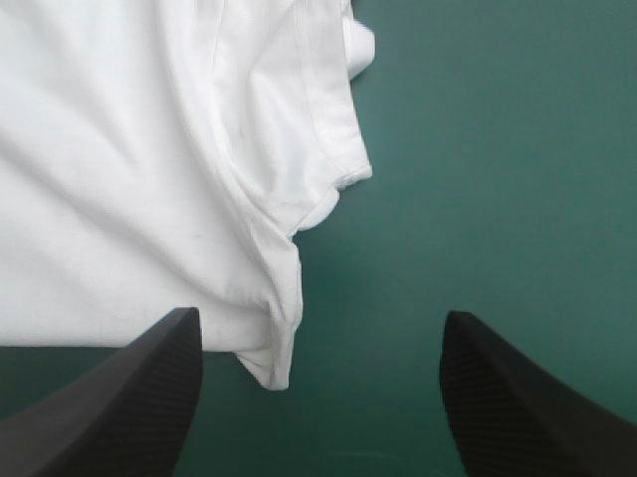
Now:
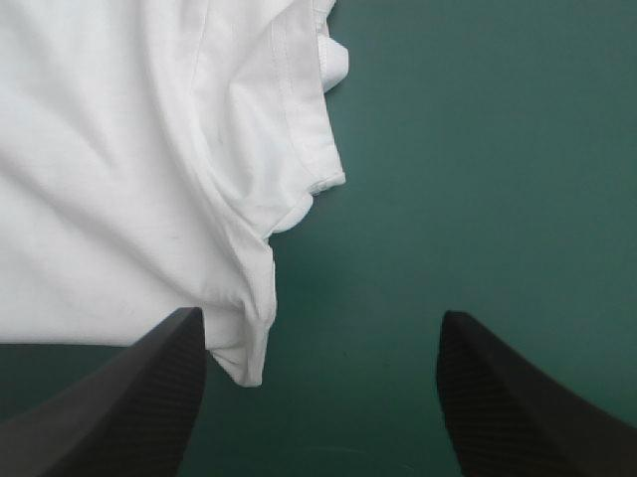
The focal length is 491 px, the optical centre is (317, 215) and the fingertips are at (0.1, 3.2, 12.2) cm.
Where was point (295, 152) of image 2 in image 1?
[319, 145]
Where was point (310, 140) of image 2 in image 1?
[334, 132]
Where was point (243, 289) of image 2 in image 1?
[268, 290]
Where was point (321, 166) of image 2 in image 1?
[347, 159]
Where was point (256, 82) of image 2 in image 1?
[278, 71]
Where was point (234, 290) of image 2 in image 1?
[259, 291]
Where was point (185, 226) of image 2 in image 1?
[208, 224]
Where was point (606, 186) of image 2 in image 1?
out of view
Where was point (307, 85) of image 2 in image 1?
[331, 73]
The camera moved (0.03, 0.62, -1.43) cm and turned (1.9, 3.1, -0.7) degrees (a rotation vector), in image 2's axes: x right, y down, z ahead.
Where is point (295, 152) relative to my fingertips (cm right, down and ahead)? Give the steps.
Match in image 1: (319, 145)
Lens distortion: small
Without the rotation = (319, 145) rotated by (-1.9, -3.1, 0.7) degrees = (293, 161)
Disparity in y = 161 - 152 = 9 px, too small to triangulate
Depth by eye: about 25.2 cm
Right of the camera = (x - centre x) * depth / focal length = (295 - 317) * 25.2 / 491 = -1.1 cm
Down from the camera = (y - centre y) * depth / focal length = (152 - 215) * 25.2 / 491 = -3.2 cm
Offset = (right, down, depth) - fingertips = (-1.1, -3.2, 25.2) - (0.1, 3.2, 12.2) = (-1.2, -6.4, 13.0) cm
Is that point where the fingertips would close? no
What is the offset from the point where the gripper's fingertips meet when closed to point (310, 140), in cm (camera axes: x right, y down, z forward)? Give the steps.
Match in image 1: (334, 132)
Lens distortion: small
Without the rotation = (334, 132) rotated by (-1.9, -3.1, 0.7) degrees = (308, 149)
Disparity in y = 149 - 140 = 9 px, too small to triangulate
Depth by eye: about 25.4 cm
Right of the camera = (x - centre x) * depth / focal length = (310 - 317) * 25.4 / 491 = -0.4 cm
Down from the camera = (y - centre y) * depth / focal length = (140 - 215) * 25.4 / 491 = -3.9 cm
Offset = (right, down, depth) - fingertips = (-0.4, -3.9, 25.4) - (0.1, 3.2, 12.2) = (-0.5, -7.1, 13.2) cm
Is that point where the fingertips would close? no
